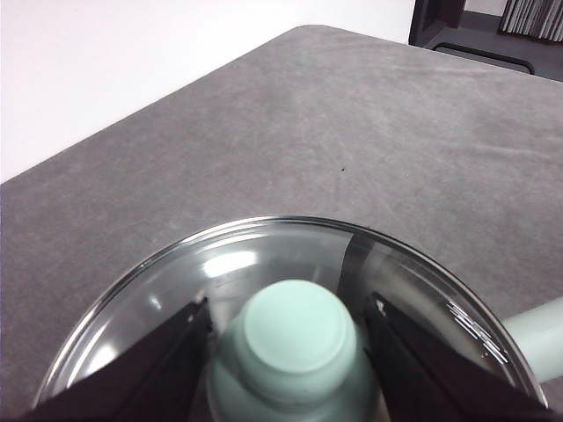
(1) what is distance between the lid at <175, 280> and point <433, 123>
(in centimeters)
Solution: 44.1 cm.
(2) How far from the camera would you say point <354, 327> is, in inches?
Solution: 4.4 in.
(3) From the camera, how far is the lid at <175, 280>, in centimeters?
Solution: 16.8 cm.
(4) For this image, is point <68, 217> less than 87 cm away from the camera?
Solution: Yep.
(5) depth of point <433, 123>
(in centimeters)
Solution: 51.4 cm.
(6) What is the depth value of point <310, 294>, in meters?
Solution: 0.107 m.
